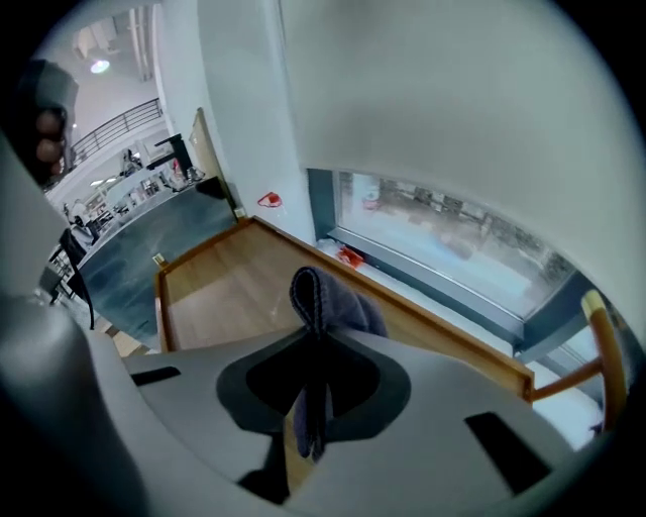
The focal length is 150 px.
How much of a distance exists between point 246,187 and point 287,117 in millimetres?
241

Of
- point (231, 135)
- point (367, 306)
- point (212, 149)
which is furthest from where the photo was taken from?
point (212, 149)

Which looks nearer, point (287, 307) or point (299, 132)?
point (287, 307)

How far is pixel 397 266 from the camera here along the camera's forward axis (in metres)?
0.508

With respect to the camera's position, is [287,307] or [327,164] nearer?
[287,307]

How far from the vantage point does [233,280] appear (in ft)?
0.807

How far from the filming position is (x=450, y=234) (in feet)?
1.802

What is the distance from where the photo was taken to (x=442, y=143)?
176 millimetres

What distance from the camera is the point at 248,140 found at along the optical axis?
0.319 m

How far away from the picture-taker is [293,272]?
0.830ft

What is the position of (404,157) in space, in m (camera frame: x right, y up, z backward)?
(0.160, 0.181, -0.236)

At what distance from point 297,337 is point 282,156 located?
48.1 cm

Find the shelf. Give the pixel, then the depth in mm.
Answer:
[216, 288], 233 mm

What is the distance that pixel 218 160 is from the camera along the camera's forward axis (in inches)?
13.55

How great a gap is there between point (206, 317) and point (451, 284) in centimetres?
66.3

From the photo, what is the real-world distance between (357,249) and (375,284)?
399 mm

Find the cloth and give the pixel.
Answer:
(328, 298)

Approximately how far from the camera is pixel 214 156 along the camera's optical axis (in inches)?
13.37

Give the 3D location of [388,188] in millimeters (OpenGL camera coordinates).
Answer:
(343, 324, -688)
